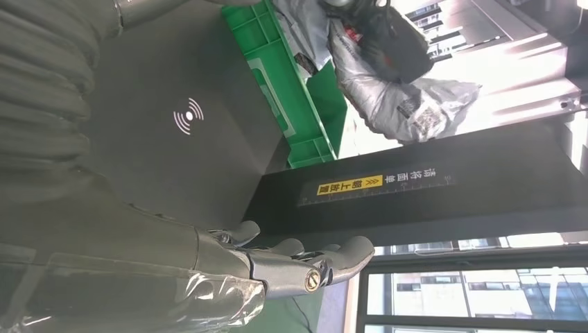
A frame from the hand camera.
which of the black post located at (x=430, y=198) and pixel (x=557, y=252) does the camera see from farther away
pixel (x=557, y=252)
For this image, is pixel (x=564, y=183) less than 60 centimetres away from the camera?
yes
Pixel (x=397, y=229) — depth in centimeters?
34.0 centimetres
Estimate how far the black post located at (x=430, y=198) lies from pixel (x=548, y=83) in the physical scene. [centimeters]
413.7 centimetres
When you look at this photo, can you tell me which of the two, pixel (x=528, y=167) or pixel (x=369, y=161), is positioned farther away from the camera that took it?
pixel (x=369, y=161)
